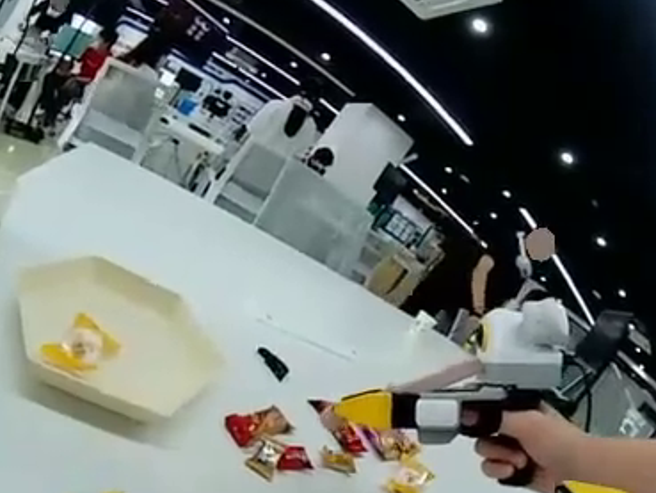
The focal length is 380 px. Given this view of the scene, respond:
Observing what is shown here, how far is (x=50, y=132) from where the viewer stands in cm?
300.8

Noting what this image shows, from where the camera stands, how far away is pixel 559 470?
21.2 cm

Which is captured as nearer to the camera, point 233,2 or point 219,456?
point 219,456

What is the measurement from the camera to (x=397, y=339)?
1014 millimetres

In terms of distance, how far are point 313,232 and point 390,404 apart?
1.11 metres

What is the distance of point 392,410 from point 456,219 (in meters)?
5.26

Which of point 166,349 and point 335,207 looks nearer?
point 166,349

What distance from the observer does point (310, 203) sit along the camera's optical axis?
133.3cm

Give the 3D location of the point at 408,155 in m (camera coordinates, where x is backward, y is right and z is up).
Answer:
(-5.502, 1.188, 1.403)

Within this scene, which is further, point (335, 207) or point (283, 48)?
point (283, 48)

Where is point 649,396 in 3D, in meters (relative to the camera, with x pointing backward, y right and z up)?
(-4.060, 5.300, -2.113)

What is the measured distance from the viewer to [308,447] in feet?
1.16

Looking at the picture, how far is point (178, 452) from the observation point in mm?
245

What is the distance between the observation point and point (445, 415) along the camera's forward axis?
24.1cm

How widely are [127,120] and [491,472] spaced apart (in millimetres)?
2155

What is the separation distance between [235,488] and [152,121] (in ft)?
6.66

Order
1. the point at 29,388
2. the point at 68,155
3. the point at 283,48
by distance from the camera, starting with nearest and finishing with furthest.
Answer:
the point at 29,388 → the point at 68,155 → the point at 283,48

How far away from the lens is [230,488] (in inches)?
9.54

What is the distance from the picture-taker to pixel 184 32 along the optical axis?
226.7 centimetres

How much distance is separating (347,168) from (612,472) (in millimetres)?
5258

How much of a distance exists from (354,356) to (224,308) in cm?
28.1

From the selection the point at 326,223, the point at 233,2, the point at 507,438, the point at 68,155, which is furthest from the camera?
the point at 233,2

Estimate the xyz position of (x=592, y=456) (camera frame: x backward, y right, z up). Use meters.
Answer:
(-0.201, 0.207, -0.151)
